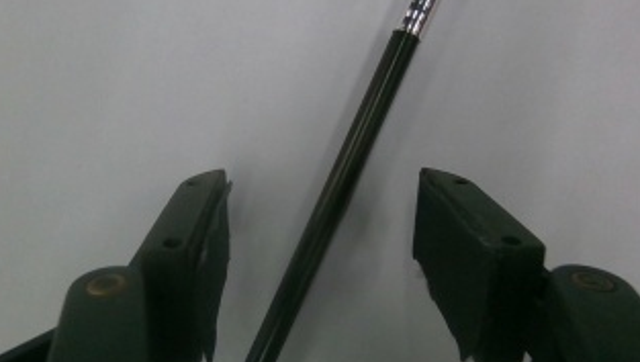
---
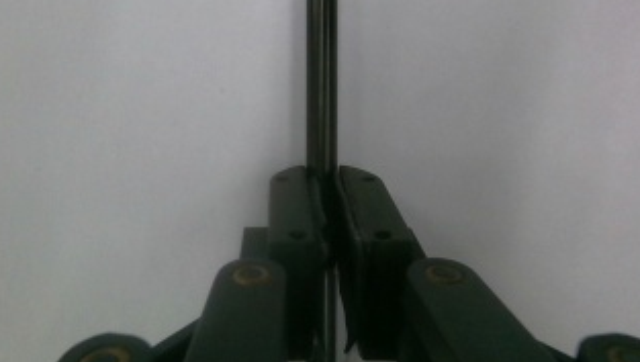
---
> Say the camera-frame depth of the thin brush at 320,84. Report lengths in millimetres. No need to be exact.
100
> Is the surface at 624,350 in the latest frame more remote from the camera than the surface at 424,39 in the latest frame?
No
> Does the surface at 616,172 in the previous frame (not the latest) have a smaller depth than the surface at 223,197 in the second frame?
No
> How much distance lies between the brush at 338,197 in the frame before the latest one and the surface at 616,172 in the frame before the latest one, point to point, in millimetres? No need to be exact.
78
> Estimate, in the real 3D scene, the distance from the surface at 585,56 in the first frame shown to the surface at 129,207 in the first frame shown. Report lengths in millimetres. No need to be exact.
133
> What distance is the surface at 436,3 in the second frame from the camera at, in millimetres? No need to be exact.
111
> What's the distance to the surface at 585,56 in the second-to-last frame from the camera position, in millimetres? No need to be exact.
130
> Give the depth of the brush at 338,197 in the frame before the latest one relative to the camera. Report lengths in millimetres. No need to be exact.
118
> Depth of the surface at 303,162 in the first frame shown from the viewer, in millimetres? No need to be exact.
121
